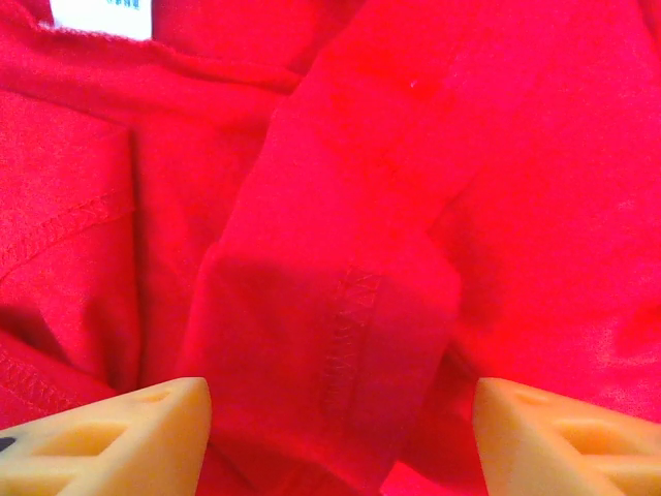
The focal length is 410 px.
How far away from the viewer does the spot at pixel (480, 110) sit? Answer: 3.6 inches
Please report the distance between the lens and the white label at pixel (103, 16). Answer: 4.3 inches
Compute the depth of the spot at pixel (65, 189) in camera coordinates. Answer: 4.6 inches
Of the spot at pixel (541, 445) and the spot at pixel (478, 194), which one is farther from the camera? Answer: the spot at pixel (478, 194)
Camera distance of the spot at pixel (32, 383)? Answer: 4.2 inches
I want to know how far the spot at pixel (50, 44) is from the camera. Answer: 4.4 inches
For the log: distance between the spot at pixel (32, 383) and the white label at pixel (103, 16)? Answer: 4.0 inches
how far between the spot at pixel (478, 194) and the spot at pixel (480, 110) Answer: 0.8 inches
